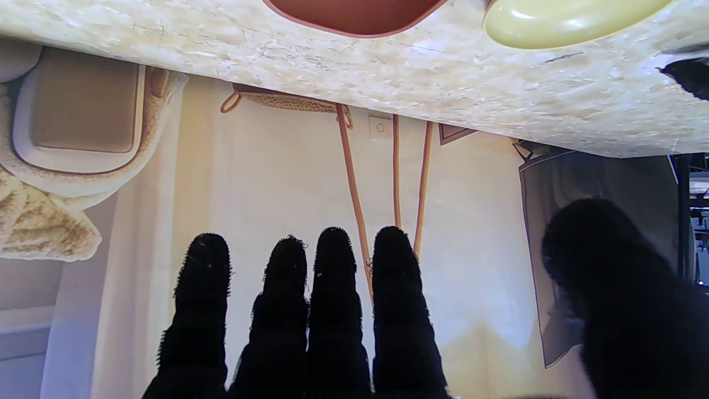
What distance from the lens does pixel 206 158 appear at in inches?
14.40

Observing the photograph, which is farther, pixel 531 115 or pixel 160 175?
pixel 531 115

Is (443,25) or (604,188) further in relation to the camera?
(604,188)

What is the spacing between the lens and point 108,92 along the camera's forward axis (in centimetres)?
32.4

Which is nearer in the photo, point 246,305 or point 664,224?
point 246,305

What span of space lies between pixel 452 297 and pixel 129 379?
0.45m

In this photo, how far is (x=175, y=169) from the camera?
34.5 centimetres

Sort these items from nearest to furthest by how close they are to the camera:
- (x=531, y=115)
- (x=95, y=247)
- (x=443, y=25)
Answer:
(x=443, y=25)
(x=95, y=247)
(x=531, y=115)

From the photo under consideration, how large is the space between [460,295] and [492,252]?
113mm

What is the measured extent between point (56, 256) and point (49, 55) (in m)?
0.20

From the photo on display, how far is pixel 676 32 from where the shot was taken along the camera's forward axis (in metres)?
0.23

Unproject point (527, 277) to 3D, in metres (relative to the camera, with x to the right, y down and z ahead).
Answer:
(0.367, 0.156, 0.594)

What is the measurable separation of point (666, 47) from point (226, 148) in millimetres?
450

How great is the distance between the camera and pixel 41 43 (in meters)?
0.29

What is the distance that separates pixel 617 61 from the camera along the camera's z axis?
11.33 inches

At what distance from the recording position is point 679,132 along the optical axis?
0.52m

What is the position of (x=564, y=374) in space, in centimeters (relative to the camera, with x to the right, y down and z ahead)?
(43.9, 34.5, 58.6)

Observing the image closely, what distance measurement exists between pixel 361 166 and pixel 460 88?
183 mm

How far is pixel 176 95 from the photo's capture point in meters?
0.36

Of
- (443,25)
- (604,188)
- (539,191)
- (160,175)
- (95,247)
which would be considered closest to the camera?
(443,25)

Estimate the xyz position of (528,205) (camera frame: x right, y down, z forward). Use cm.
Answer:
(40.1, 1.7, 64.4)

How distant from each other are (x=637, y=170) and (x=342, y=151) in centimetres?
77.3

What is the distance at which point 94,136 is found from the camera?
0.31m
